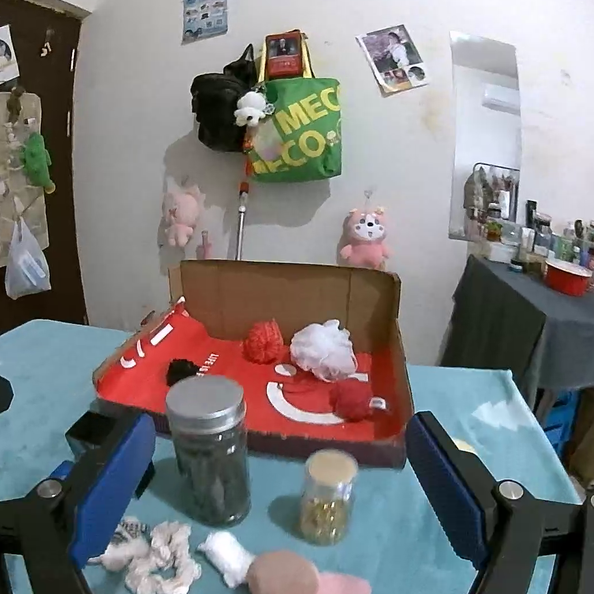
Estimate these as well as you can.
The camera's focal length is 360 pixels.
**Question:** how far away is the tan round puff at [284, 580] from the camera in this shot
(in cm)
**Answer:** 20.8cm.

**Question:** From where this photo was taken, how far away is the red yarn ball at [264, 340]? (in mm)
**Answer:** 517mm.

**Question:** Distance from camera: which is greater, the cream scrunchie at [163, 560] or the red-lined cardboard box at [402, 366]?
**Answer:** The red-lined cardboard box.

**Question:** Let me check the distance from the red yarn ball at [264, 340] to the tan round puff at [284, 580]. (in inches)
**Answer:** 13.7in.

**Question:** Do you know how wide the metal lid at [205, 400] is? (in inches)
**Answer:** 2.2in.

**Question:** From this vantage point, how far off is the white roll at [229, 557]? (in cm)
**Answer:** 22.6cm.

